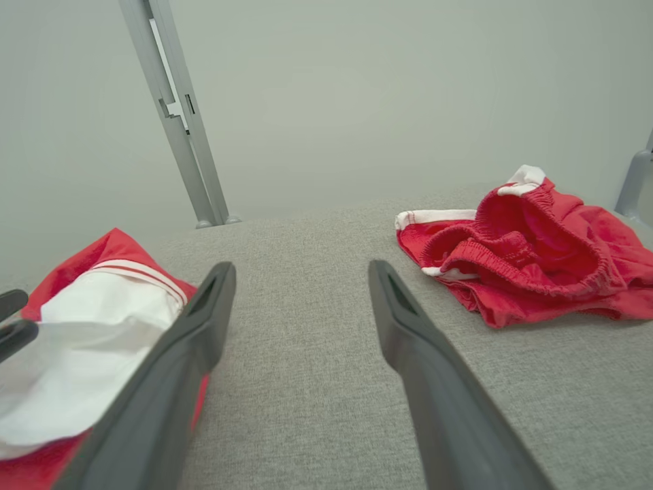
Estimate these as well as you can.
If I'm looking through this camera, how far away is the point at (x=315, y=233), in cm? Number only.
38.0
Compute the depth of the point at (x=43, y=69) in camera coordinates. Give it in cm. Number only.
53.9
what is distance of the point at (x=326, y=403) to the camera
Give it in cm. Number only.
20.1
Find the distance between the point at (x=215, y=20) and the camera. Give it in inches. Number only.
21.3
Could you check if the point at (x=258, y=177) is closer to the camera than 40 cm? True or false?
False
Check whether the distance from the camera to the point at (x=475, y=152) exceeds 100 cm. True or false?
False
